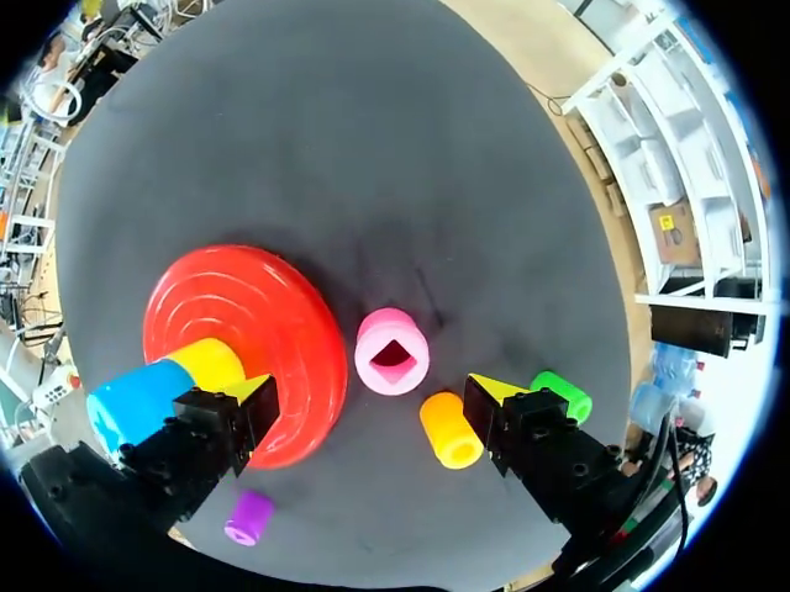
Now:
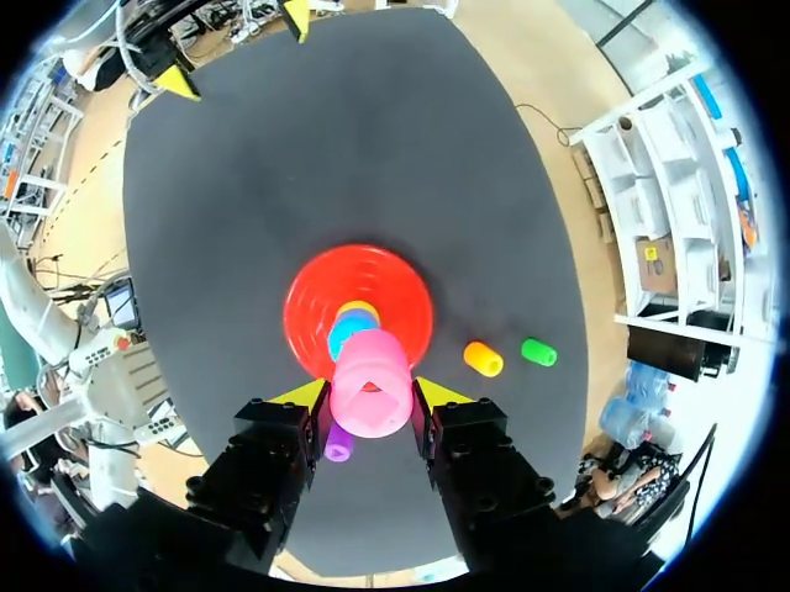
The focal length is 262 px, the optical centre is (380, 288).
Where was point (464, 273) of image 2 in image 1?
[394, 269]
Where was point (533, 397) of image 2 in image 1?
hidden
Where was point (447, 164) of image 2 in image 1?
[349, 96]
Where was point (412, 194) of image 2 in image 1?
[290, 150]
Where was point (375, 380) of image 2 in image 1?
moved
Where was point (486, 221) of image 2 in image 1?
[430, 169]
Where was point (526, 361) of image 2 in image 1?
hidden
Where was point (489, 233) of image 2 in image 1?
[437, 190]
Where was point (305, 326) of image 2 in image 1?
hidden
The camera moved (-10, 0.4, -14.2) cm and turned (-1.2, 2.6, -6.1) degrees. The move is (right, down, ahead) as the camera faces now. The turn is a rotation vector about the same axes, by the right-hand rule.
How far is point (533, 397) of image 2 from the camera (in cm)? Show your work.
In image 1: hidden, so can't triangulate
Depth ≈ 32.5 cm
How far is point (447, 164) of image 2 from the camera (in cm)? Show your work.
In image 1: (349, 96)
Lens distortion: too large to triangulate
Depth ≈ 29.9 cm
